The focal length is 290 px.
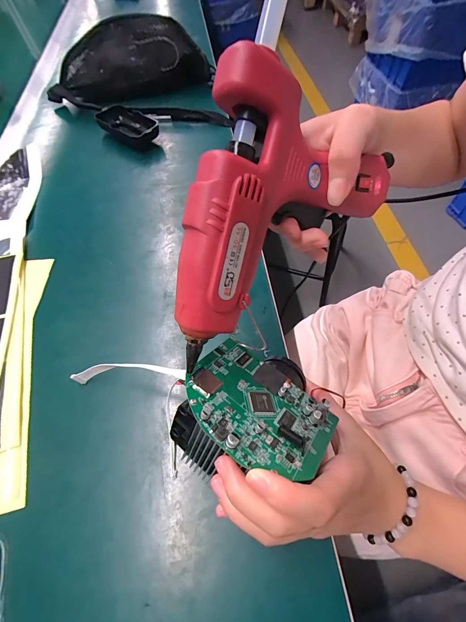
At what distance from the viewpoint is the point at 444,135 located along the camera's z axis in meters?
0.277

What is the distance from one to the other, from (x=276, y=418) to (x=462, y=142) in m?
0.325

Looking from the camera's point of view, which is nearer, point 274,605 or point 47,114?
point 274,605

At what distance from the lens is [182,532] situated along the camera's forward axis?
20.3 cm

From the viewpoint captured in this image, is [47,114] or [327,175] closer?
[327,175]

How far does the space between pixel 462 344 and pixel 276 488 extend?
0.726 ft

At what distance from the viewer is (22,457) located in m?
0.233

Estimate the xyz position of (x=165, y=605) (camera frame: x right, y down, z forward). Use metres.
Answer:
(-0.043, 0.188, 0.184)

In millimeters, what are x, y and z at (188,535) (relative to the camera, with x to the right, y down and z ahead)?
(-31, 158, 202)

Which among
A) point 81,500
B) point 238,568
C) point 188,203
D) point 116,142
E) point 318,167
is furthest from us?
point 116,142

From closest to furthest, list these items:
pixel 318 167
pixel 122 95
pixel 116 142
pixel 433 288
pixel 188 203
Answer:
pixel 188 203 < pixel 318 167 < pixel 433 288 < pixel 116 142 < pixel 122 95

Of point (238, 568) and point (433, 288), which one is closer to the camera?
point (238, 568)

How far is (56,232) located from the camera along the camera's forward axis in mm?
364

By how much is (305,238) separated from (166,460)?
0.649 feet

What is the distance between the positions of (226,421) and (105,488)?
13.0 centimetres

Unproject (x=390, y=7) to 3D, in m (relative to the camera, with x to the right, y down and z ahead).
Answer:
(0.759, -1.459, 1.384)

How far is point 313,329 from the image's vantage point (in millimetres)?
405

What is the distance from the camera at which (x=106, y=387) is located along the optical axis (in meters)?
0.259

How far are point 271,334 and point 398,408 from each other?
144 millimetres

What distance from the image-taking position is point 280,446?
16.1 centimetres

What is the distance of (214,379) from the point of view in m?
0.182

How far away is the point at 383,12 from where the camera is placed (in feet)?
4.699

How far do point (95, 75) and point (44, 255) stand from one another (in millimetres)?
384
